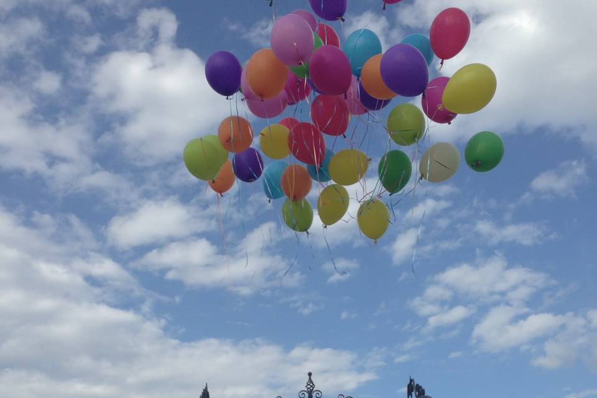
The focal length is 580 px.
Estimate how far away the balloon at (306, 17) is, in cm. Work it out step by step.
Opposite edges: (292, 11), (316, 30)
True size ≈ 31.8 cm
Size in pixels = √((316 − 292)² + (30 − 11)²) = 31 px
Distance = focal length × true size / size in pixels = 580 × 31.8 / 31 = 595.0 cm
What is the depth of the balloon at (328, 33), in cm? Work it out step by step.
Opposite edges: (319, 23), (339, 47)
True size ≈ 33.9 cm
Size in pixels = √((339 − 319)² + (47 − 23)²) = 31 px
Distance = focal length × true size / size in pixels = 580 × 33.9 / 31 = 634.3 cm
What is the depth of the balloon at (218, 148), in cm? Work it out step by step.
Opposite edges: (208, 134), (225, 162)
True size ≈ 35.2 cm
Size in pixels = √((225 − 208)² + (162 − 134)²) = 33 px
Distance = focal length × true size / size in pixels = 580 × 35.2 / 33 = 618.7 cm
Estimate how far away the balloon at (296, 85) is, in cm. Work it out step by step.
Opposite edges: (290, 70), (290, 105)
True size ≈ 36.3 cm
Size in pixels = 105 − 70 = 35 px
Distance = focal length × true size / size in pixels = 580 × 36.3 / 35 = 601.5 cm
